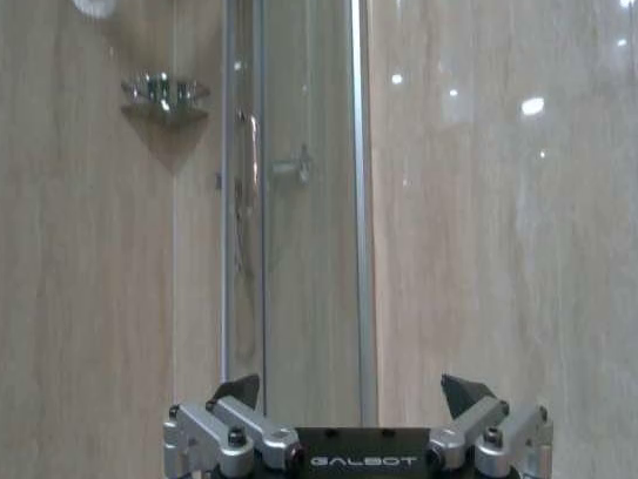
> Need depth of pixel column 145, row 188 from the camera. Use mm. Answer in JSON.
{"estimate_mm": 1467}
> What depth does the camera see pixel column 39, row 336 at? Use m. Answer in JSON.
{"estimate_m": 1.165}
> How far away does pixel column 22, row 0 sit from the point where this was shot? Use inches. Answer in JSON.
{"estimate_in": 47.4}
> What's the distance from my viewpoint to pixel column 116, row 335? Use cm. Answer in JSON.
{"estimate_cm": 133.9}
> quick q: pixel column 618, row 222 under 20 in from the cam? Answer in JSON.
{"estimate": false}
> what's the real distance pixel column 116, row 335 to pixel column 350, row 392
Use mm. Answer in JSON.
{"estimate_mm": 850}
